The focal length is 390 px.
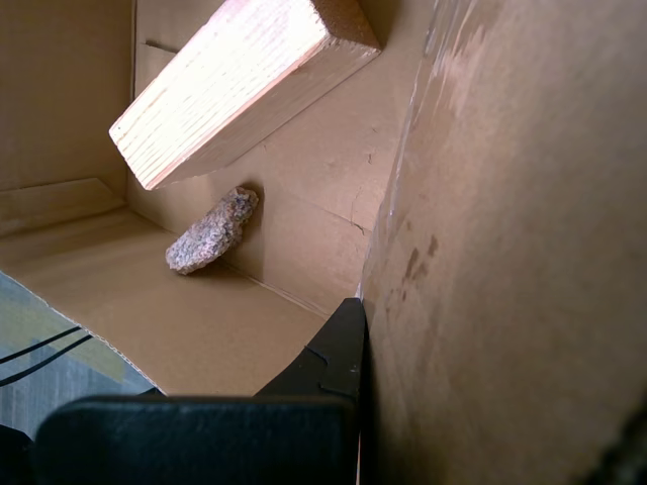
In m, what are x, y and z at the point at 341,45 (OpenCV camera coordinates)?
(0.004, -0.084, 0.165)

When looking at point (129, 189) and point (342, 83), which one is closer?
point (342, 83)

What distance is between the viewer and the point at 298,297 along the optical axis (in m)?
0.28

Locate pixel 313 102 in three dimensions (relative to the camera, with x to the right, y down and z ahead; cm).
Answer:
(-1.1, -8.3, 23.1)

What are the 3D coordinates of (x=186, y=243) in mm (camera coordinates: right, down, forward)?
(-98, -1, 265)

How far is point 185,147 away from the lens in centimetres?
19.5

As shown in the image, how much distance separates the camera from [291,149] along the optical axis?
24.7 cm

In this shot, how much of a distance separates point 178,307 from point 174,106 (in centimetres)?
12.2

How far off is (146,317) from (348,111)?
170mm

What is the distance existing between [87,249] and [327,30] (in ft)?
0.71

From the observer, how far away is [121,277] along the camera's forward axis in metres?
0.25

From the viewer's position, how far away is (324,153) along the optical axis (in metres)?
0.24

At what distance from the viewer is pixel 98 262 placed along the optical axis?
256 millimetres

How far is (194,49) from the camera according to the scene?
0.17m

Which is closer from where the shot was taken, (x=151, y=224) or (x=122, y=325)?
(x=122, y=325)

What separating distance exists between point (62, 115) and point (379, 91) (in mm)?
199

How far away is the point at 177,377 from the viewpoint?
0.672ft

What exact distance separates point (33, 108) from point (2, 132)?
22 millimetres

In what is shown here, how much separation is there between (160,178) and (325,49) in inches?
4.35

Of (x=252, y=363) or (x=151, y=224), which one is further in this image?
(x=151, y=224)

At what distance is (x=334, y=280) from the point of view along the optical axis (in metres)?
0.27
